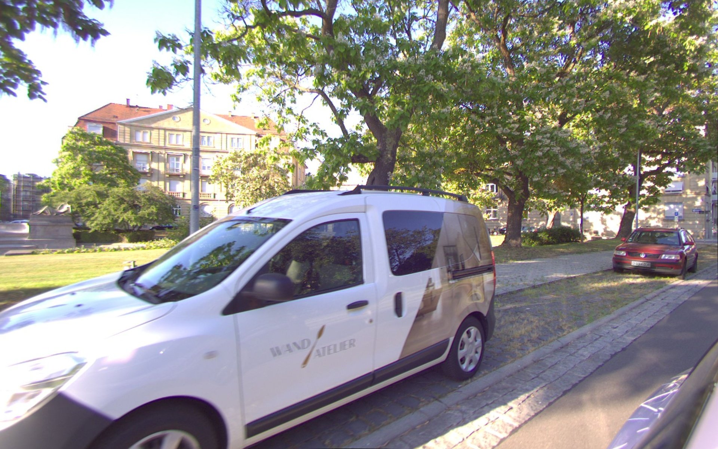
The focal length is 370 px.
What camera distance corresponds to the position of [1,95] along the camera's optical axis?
6471 millimetres

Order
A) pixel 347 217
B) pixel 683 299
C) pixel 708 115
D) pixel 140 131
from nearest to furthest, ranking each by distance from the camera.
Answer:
pixel 347 217, pixel 683 299, pixel 708 115, pixel 140 131

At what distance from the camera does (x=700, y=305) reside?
6.91 meters

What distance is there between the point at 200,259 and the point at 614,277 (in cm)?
1138

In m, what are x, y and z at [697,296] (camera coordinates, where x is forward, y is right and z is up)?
(7.70, 7.13, -1.53)

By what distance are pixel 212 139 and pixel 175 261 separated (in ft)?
232

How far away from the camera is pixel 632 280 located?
9.70 m

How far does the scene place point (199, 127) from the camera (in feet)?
20.5

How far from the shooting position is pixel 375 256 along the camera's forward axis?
360 cm

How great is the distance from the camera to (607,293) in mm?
7941

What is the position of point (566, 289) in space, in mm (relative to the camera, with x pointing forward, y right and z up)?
(8312, 4759, -1478)

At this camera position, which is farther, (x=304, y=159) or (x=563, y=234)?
(x=563, y=234)

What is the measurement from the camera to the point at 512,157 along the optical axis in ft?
47.4

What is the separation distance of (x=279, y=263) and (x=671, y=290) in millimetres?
9270

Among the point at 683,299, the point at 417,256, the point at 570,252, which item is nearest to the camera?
the point at 417,256

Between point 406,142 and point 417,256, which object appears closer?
point 417,256

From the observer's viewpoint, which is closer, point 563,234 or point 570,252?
point 570,252

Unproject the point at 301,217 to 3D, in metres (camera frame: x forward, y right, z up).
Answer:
(2.55, -0.36, 0.02)

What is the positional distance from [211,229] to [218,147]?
231 feet

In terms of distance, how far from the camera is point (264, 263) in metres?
3.83

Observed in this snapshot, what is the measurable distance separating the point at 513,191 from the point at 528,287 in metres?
11.1

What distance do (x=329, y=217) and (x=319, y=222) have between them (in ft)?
0.38

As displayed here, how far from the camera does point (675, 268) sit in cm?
1041
